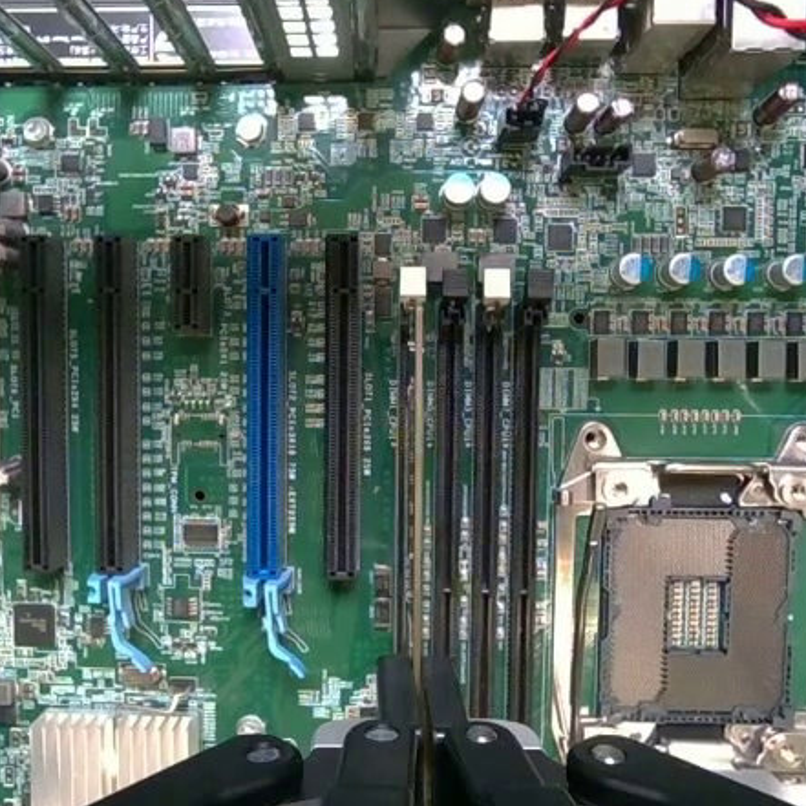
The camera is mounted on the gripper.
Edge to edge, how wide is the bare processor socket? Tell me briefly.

About 0.050 metres, judging by the image.

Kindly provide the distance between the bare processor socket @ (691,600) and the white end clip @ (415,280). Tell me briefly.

Close to 0.115 metres.

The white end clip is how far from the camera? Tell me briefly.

Approximately 0.177 metres.

